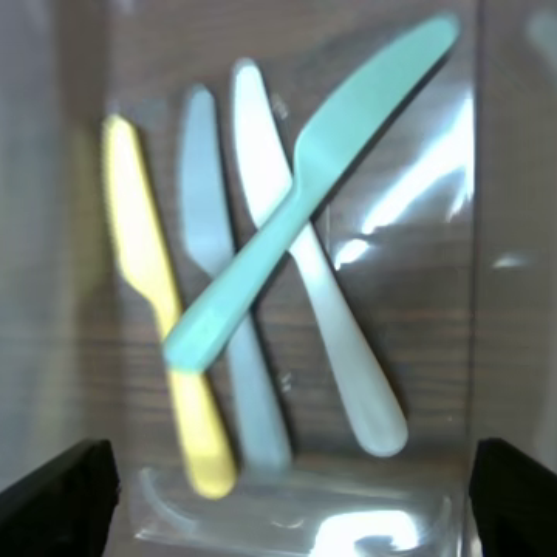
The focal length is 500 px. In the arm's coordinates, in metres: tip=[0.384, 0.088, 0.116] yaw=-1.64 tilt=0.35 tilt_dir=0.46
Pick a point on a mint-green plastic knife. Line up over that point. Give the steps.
Mint-green plastic knife: at (355, 113)
Going straight down, the gripper lands at: (340, 323)
Gap right in the image ≈ 0.004 m
Gap up in the image ≈ 0.087 m
Image right, in the arm's axes = (cos(yaw), sin(yaw)) = (cos(-1.64), sin(-1.64)) = (-0.069, -0.998)
Image up, in the arm's axes = (-sin(yaw), cos(yaw)) = (0.998, -0.069)
Move = gap right × image right + gap up × image up = 0.004 × (-0.069, -0.998) + 0.087 × (0.998, -0.069) = (0.087, -0.010) m
Target = tip + move = (0.384, 0.088) + (0.087, -0.010) = (0.471, 0.078) m
Distance to move = √(0.087² + (-0.010)²) = 0.088 m
Lined up before the move (within 0.02 m)? 0.088 ≥ 0.02, so no
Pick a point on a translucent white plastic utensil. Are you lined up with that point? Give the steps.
Translucent white plastic utensil: at (375, 415)
Going straight down, the gripper lands at: (340, 323)
Gap right in the image ≈ 0.016 m
Gap up in the image ≈ -0.039 m
Image right, in the arm's axes = (cos(yaw), sin(yaw)) = (cos(-1.64), sin(-1.64)) = (-0.069, -0.998)
Image up, in the arm's axes = (-sin(yaw), cos(yaw)) = (0.998, -0.069)
Move = gap right × image right + gap up × image up = 0.016 × (-0.069, -0.998) + (-0.039) × (0.998, -0.069) = (-0.040, -0.013) m
Target = tip + move = (0.384, 0.088) + (-0.040, -0.013) = (0.344, 0.075) m
Distance to move = √((-0.040)² + (-0.013)²) = 0.042 m
Lined up (within 0.02 m)? 0.042 ≥ 0.02, so no
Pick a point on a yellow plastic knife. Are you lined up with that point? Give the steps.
Yellow plastic knife: at (138, 237)
Going straight down, the gripper lands at: (340, 323)
Gap right in the image ≈ -0.092 m
Gap up in the image ≈ 0.036 m
Image right, in the arm's axes = (cos(yaw), sin(yaw)) = (cos(-1.64), sin(-1.64)) = (-0.069, -0.998)
Image up, in the arm's axes = (-sin(yaw), cos(yaw)) = (0.998, -0.069)
Move = gap right × image right + gap up × image up = -0.092 × (-0.069, -0.998) + 0.036 × (0.998, -0.069) = (0.042, 0.089) m
Target = tip + move = (0.384, 0.088) + (0.042, 0.089) = (0.426, 0.177) m
Distance to move = √(0.042² + 0.089²) = 0.098 m
Lined up (within 0.02 m)? 0.098 ≥ 0.02, so no
